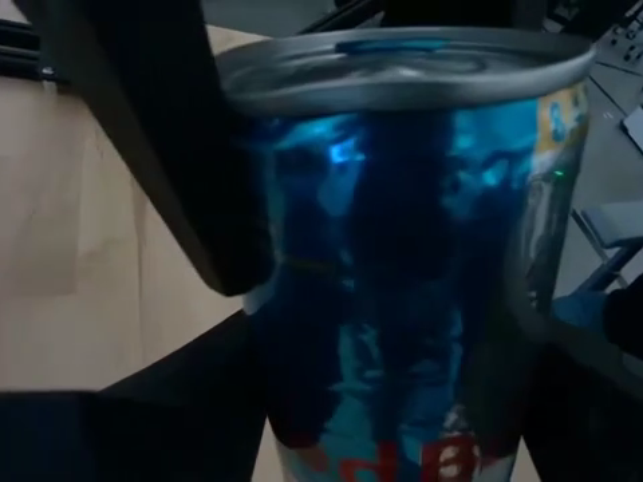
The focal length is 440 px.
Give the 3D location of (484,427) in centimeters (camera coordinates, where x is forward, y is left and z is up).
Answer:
(7.2, -2.8, -3.2)

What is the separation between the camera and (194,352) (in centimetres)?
7.4

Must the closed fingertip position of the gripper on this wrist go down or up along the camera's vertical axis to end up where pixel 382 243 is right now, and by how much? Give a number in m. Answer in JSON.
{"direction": "up", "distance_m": 0.020}

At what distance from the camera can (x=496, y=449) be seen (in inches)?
3.01

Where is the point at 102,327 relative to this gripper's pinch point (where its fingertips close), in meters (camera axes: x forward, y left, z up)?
(0.245, 0.190, -0.048)

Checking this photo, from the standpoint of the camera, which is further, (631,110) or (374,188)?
(631,110)

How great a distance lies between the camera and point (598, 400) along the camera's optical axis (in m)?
0.065

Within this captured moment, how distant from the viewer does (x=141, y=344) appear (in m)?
0.354

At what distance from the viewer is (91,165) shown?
44.9 cm

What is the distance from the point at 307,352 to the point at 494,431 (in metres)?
0.037

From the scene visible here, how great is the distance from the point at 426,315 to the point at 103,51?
49 mm

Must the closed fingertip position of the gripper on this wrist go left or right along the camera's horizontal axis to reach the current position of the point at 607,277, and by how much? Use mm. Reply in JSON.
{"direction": "right", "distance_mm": 582}

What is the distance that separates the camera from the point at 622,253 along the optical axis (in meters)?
0.827

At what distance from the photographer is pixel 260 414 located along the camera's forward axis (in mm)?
86

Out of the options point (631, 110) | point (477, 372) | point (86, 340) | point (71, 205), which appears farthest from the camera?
point (631, 110)

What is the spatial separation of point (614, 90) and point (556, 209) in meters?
4.564

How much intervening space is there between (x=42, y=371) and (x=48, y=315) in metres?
0.045

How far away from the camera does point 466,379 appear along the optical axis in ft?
0.215

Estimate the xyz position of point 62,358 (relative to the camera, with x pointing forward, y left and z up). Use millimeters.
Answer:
(331, 189, -86)

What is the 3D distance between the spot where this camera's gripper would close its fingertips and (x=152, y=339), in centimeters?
30.1

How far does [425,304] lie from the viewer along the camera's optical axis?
2.32 inches

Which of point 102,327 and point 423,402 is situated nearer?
point 423,402

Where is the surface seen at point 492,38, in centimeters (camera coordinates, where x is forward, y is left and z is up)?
(6.7, -2.7, 3.2)

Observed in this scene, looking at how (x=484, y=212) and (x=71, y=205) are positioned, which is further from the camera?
(x=71, y=205)

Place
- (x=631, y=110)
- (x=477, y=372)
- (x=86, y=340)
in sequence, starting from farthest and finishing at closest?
1. (x=631, y=110)
2. (x=86, y=340)
3. (x=477, y=372)

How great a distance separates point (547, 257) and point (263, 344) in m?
0.047
